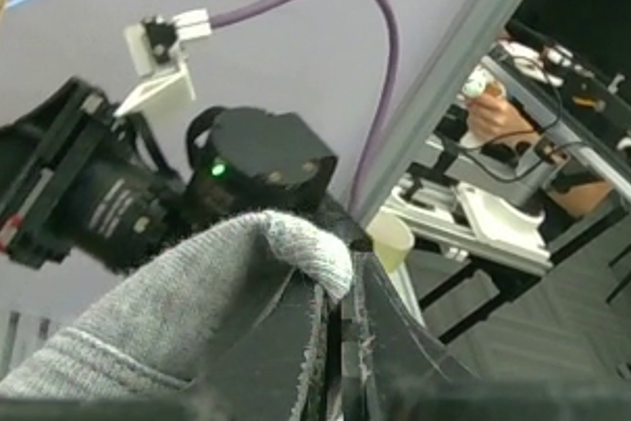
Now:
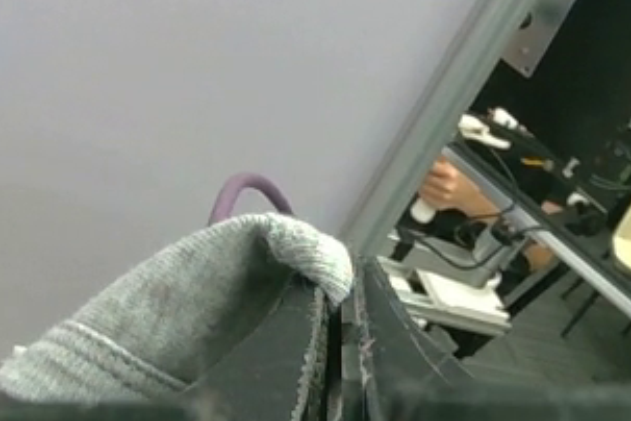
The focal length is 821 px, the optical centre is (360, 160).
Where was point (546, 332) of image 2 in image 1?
[589, 296]
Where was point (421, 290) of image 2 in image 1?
[463, 221]
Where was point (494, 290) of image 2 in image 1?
[537, 229]
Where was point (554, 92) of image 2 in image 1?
[604, 11]
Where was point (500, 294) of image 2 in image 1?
[544, 237]
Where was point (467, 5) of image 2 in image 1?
out of view
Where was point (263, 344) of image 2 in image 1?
on the gripper
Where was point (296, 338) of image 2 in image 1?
on the gripper
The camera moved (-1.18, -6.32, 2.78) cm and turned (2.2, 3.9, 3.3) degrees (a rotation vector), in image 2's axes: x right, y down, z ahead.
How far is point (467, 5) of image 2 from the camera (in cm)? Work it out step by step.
Same point in image 1: out of view, so can't triangulate
Depth by eye: about 64.9 cm
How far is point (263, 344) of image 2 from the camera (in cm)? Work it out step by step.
Same point in image 1: it moves with the camera, so can't triangulate
Depth by eye: about 9.7 cm
